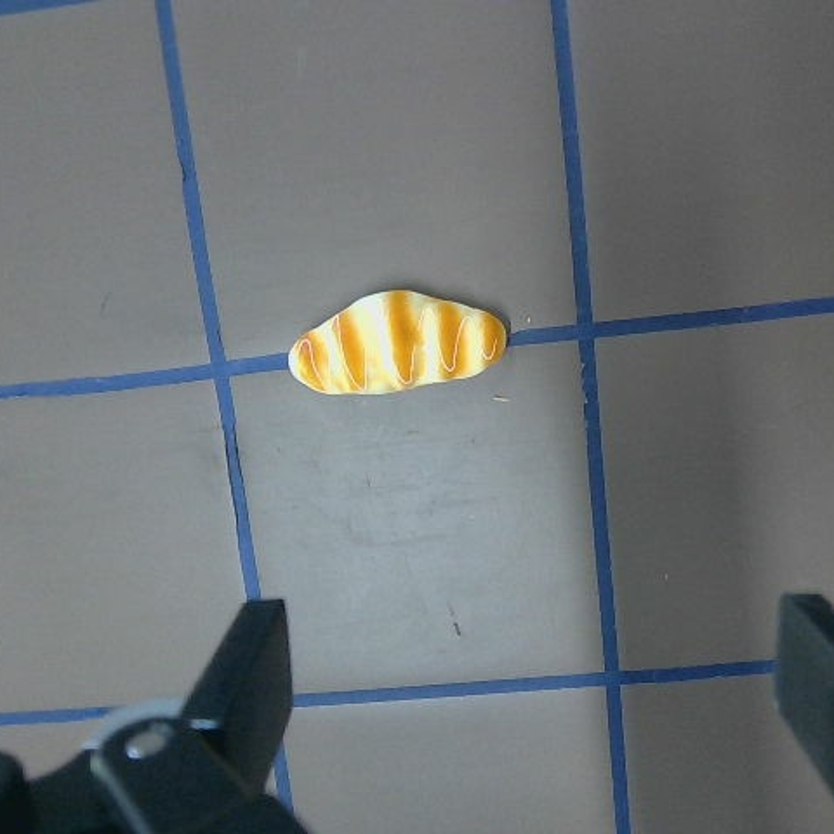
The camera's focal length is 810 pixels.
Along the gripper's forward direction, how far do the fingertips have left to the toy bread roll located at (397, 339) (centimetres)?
34.1cm.
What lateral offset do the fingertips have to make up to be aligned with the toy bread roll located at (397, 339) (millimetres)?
Left by 66mm.
